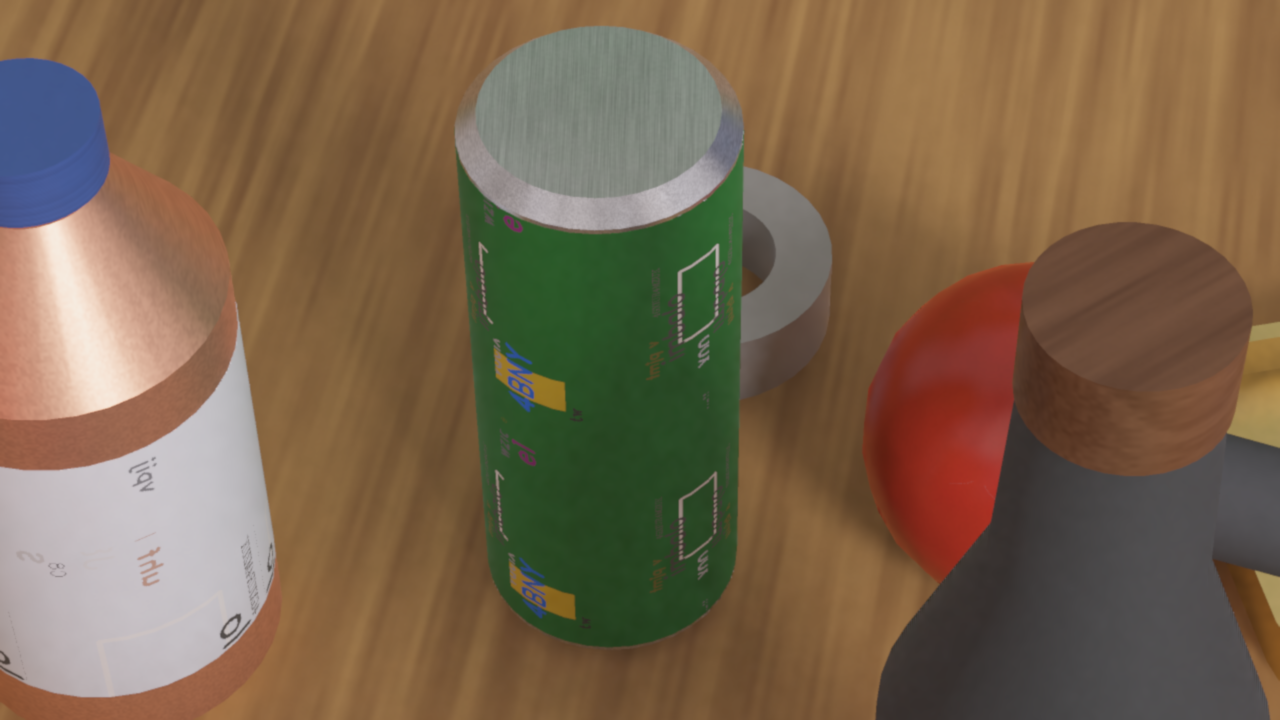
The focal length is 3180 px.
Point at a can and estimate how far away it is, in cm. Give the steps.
Pixel: (605, 329)
Endpoints: (470, 338), (740, 338)
Span in pixels = 740 - 470 = 270 px
True span ≈ 5.2 cm
Distance = focal length * true span / span in pixels = 3180 * 5.2 / 270 = 61.2 cm
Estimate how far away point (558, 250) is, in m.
0.570
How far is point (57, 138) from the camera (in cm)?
56.0
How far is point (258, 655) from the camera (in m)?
0.660
